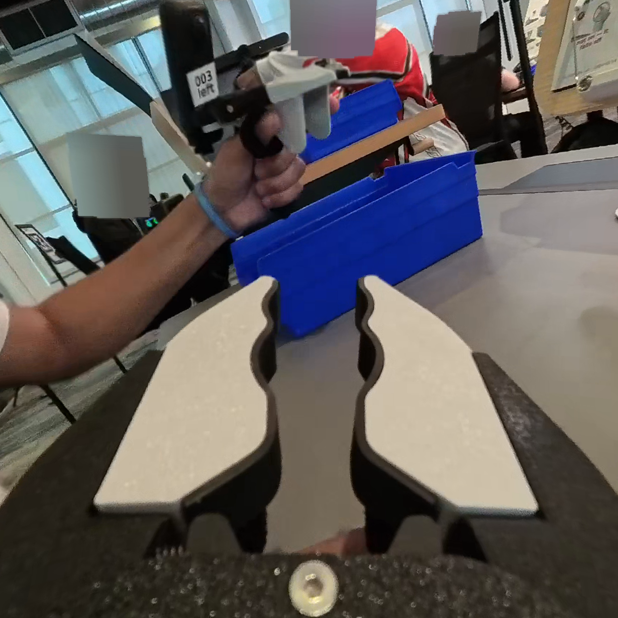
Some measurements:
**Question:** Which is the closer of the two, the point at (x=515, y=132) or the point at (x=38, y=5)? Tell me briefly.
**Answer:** It looks like the point at (x=515, y=132) is nearer.

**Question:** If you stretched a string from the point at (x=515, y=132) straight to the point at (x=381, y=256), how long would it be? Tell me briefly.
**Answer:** Roughly 107.6 inches in a straight line.

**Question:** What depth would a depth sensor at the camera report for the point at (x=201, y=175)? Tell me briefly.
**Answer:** Approximately 51.2 inches.

